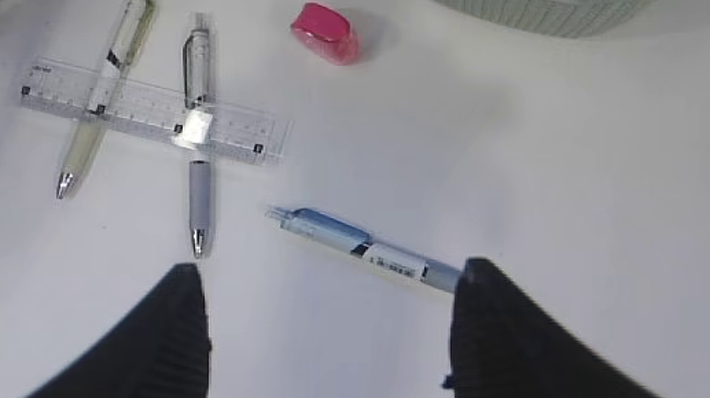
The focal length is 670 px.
How far ahead of the fingertips is the blue-grey pen located at <308, 223>, measured along the gripper's pointing direction in inches?
Answer: 8.9
In gripper-forward terms, how far away is the pink sharpener located at <320, 28> from the tips in inches?
Answer: 10.6
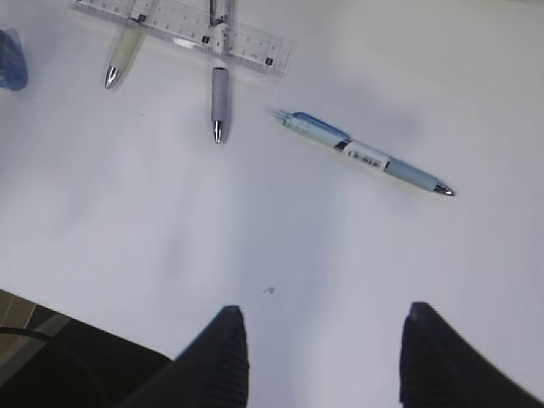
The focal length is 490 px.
How far ahead of the fingertips is the blue-grey pen located at <301, 122>, measured along the gripper's pointing direction in inches?
Answer: 10.4
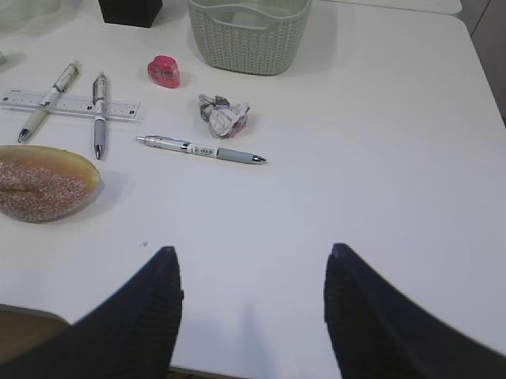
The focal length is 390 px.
How far ahead of the fingertips is the blue-grey pen located at <153, 141>, measured along the gripper's pointing direction in inches?
Answer: 12.3
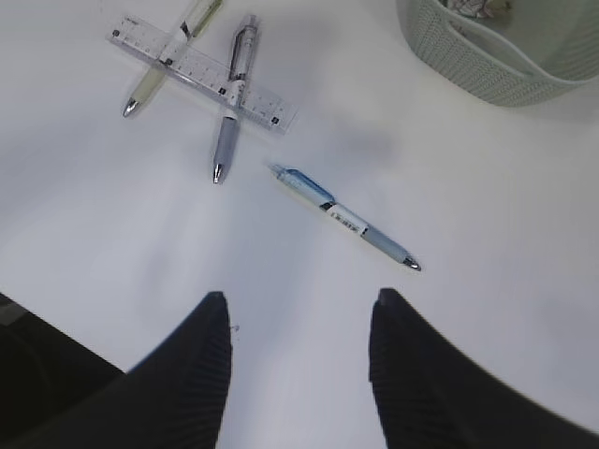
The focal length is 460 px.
How far ahead of the fingertips is the pen located at <290, 177>, measured along the gripper's pointing direction in inches?
Answer: 9.8
